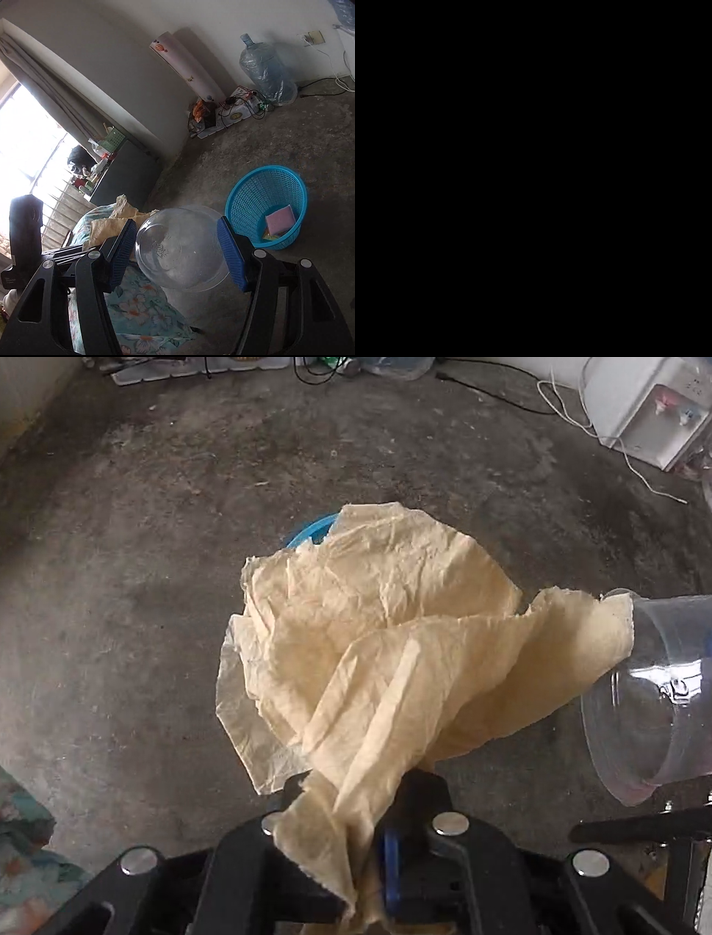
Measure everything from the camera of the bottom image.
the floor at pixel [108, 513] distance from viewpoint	73 centimeters
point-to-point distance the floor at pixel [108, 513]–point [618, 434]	124 centimeters
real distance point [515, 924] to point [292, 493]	82 centimeters
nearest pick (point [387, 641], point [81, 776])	Point [387, 641]
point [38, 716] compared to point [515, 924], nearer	Point [515, 924]
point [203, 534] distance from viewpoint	74 centimeters
